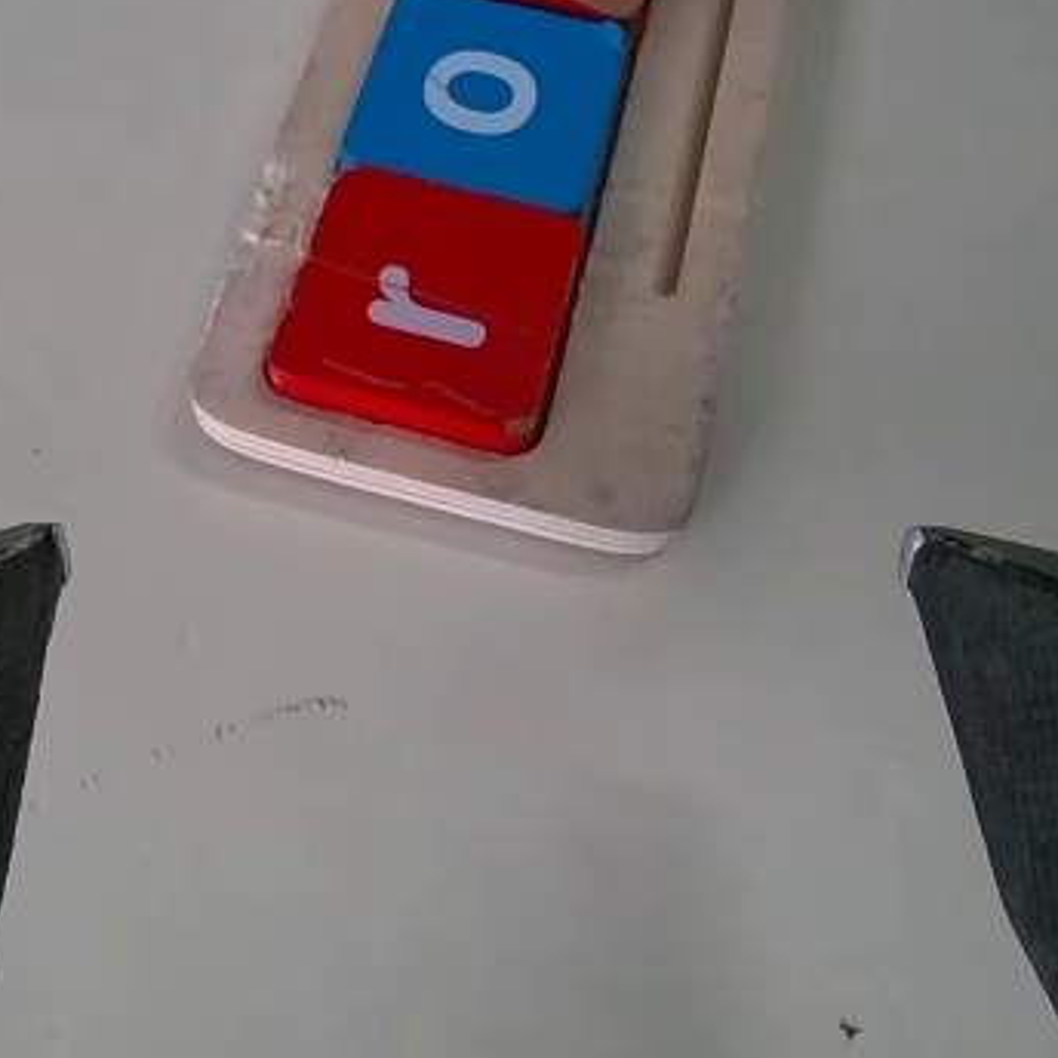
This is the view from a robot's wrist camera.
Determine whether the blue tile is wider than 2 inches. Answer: No.
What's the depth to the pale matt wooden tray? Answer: Approximately 5.4 inches.
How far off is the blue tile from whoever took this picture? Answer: Maybe 5.9 inches.
